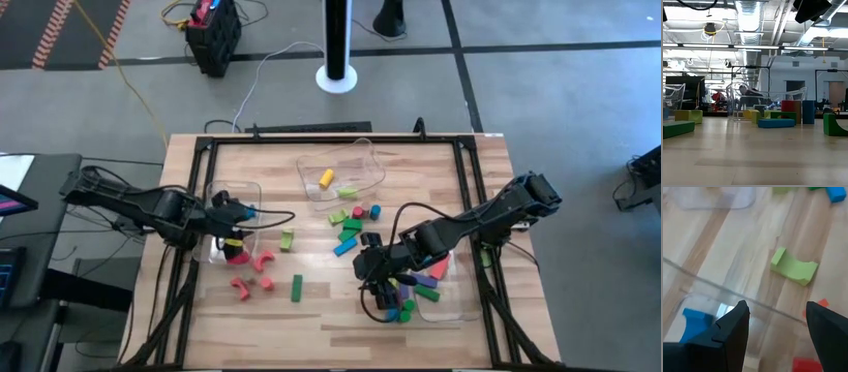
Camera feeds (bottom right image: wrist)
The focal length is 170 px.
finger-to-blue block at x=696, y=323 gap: 5.8 inches
